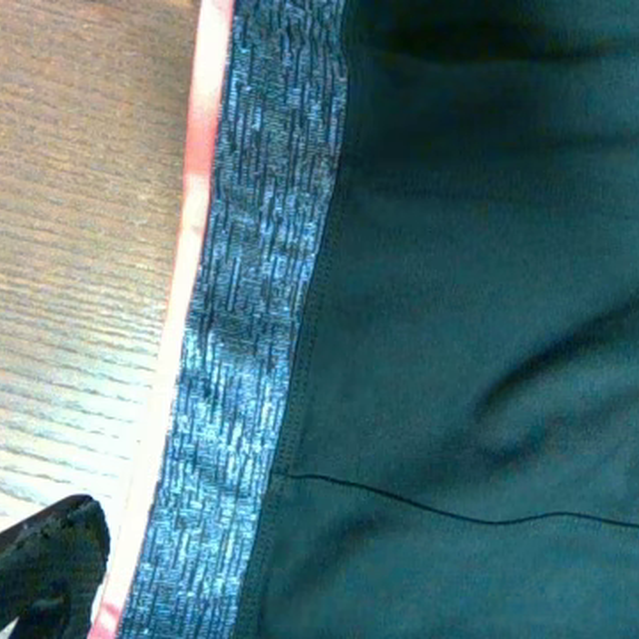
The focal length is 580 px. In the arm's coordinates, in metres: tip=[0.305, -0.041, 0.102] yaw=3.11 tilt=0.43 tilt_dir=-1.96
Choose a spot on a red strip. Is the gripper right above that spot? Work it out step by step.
Red strip: pixel (210, 52)
Where the gripper would land: (328, 398)
Error right in the picture ≈ -0.039 m
Error up in the picture ≈ 0.115 m
Picture right, in the arm's axes = (cos(yaw), sin(yaw)) = (cos(3.11), sin(3.11)) = (-1.000, 0.032)
Picture up, in the arm's axes = (-sin(yaw), cos(yaw)) = (-0.032, -1.000)
Move = error right × picture right + error up × picture up = -0.039 × (-1.000, 0.032) + 0.115 × (-0.032, -1.000) = (0.035, -0.116) m
Goal = tip + move = (0.305, -0.041) + (0.035, -0.116) = (0.340, -0.157) m
Length of the move = √(0.035² + (-0.116)²) = 0.121 m
Lined up (within 0.02 m)? 0.121 ≥ 0.02, so no
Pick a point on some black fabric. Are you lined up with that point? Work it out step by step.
Black fabric: pixel (625, 300)
Where the gripper would land: (328, 398)
Error right in the picture ≈ 0.113 m
Error up in the picture ≈ 0.035 m
Picture right, in the arm's axes = (cos(yaw), sin(yaw)) = (cos(3.11), sin(3.11)) = (-1.000, 0.032)
Picture up, in the arm's axes = (-sin(yaw), cos(yaw)) = (-0.032, -1.000)
Move = error right × picture right + error up × picture up = 0.113 × (-1.000, 0.032) + 0.035 × (-0.032, -1.000) = (-0.114, -0.031) m
Goal = tip + move = (0.305, -0.041) + (-0.114, -0.031) = (0.191, -0.072) m
Length of the move = √((-0.114)² + (-0.031)²) = 0.118 m
Lined up (within 0.02 m)? 0.118 ≥ 0.02, so no
